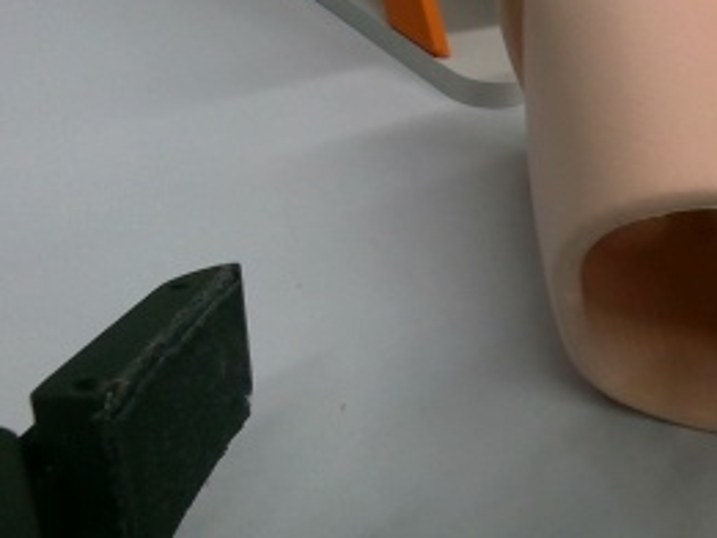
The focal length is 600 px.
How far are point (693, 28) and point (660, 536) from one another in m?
0.10

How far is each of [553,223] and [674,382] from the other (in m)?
0.06

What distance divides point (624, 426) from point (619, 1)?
0.10m

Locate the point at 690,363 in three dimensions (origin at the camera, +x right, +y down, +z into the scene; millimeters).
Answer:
(86, 25, 144)

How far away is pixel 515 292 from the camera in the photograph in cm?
17.1

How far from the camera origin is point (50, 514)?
0.222 ft

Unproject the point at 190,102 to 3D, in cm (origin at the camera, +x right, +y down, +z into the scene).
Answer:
(-6.5, -6.6, 24.6)

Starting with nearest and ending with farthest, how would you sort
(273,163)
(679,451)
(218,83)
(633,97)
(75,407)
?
(75,407)
(633,97)
(679,451)
(273,163)
(218,83)

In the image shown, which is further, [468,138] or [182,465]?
[468,138]

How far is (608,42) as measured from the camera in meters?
0.11

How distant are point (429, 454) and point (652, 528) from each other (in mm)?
50

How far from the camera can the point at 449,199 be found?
20.2 cm

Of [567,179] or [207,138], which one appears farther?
[207,138]

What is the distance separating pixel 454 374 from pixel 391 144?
0.11 m

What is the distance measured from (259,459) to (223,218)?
0.09 metres

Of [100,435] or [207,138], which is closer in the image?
[100,435]

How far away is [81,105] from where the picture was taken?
24.3cm

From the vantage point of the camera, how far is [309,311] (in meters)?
0.17

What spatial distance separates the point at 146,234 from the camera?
0.19 meters

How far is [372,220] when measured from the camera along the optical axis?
194 millimetres

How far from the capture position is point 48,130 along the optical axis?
23.0 centimetres

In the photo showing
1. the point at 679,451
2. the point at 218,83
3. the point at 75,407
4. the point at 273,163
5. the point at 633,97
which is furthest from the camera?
the point at 218,83

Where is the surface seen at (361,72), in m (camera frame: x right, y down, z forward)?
(0.002, -0.088, 0.267)
